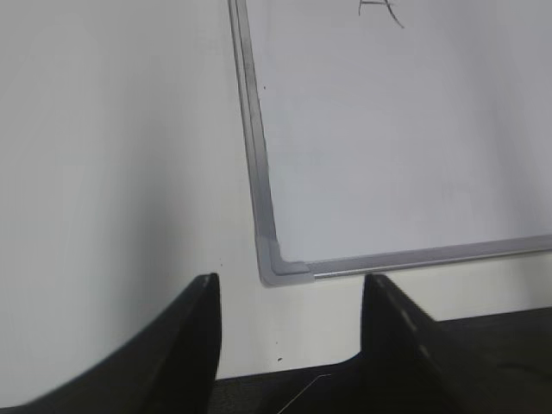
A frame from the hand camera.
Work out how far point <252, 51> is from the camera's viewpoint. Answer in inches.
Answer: The range from the camera to point <252, 51> is 18.0 inches.
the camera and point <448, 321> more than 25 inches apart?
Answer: No
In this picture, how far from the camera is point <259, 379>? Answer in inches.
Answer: The depth of point <259, 379> is 14.6 inches.
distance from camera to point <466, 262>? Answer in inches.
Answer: Along the camera's viewing axis, point <466, 262> is 16.2 inches out.
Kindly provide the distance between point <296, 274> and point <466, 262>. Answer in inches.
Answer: Taking depth into account, point <296, 274> and point <466, 262> are 6.5 inches apart.
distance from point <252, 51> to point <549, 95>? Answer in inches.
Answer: Going straight from point <252, 51> to point <549, 95> covers 12.9 inches.
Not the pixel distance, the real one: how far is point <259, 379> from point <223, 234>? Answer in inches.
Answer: The estimated distance from point <223, 234> to point <259, 379> is 5.2 inches.
